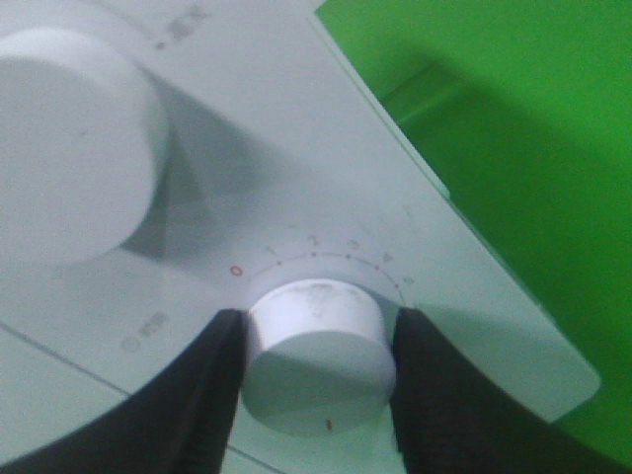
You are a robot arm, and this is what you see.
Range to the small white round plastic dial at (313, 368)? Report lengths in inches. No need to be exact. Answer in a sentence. Relative to the camera, the small white round plastic dial at (313, 368) sits at a depth of 4 inches.
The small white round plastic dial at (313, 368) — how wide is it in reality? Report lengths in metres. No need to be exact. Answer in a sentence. In reality, the small white round plastic dial at (313, 368) is 0.03 metres wide.
